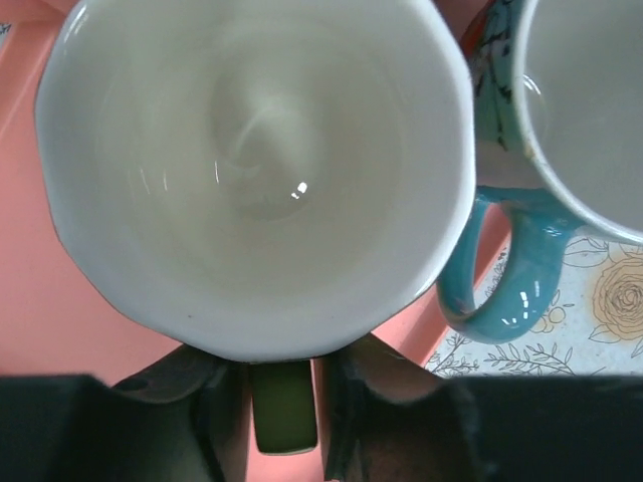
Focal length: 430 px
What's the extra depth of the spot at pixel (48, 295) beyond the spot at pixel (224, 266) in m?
0.087 metres

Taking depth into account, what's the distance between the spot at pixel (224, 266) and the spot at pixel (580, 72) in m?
0.150 metres

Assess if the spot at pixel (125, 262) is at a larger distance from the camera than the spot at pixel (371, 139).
no

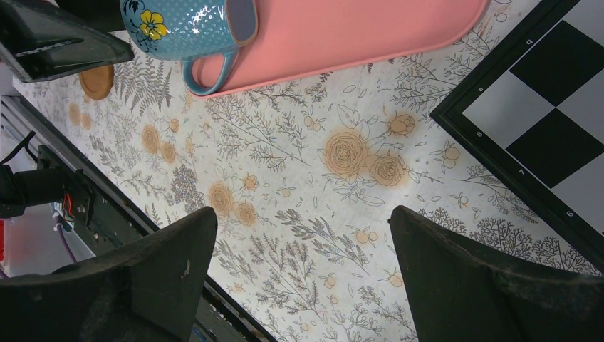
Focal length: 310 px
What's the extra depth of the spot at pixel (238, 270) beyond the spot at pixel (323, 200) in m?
0.074 metres

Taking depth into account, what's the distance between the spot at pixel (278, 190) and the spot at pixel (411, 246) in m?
0.216 metres

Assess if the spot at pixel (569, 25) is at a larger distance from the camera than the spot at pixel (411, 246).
yes

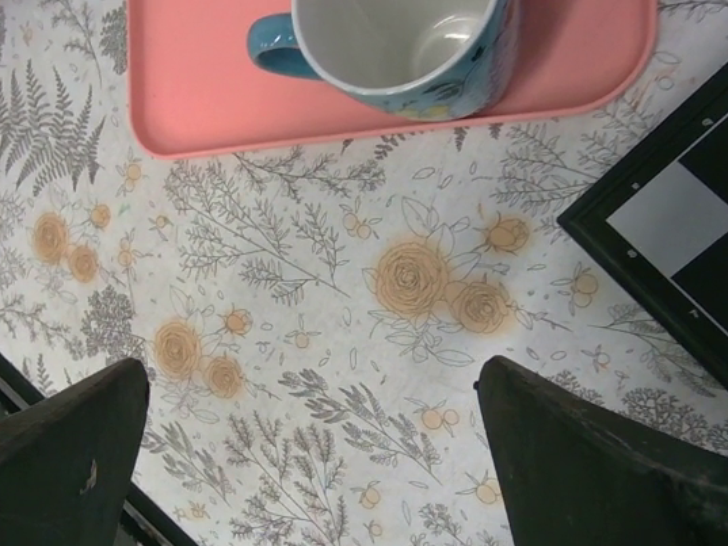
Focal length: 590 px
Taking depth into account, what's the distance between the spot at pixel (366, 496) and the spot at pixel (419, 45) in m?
0.252 metres

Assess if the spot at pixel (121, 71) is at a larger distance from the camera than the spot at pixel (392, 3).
yes

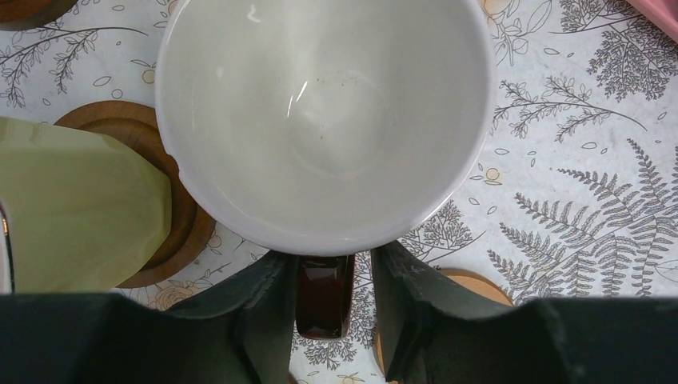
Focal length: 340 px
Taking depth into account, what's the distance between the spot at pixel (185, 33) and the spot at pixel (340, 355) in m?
0.193 metres

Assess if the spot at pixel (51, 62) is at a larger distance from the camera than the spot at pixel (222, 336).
yes

